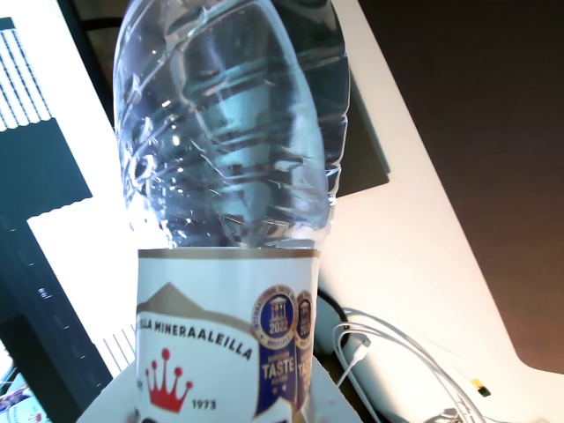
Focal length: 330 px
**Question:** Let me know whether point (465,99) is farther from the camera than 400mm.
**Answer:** nope

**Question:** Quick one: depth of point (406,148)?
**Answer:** Approximately 22.3cm.

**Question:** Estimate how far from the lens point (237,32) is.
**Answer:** Estimated at 7.8cm.

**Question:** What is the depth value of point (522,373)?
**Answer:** About 22.0cm from the camera.

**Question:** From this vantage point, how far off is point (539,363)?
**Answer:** 21.0cm.

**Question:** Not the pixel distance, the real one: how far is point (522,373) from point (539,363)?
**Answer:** ~1.4cm

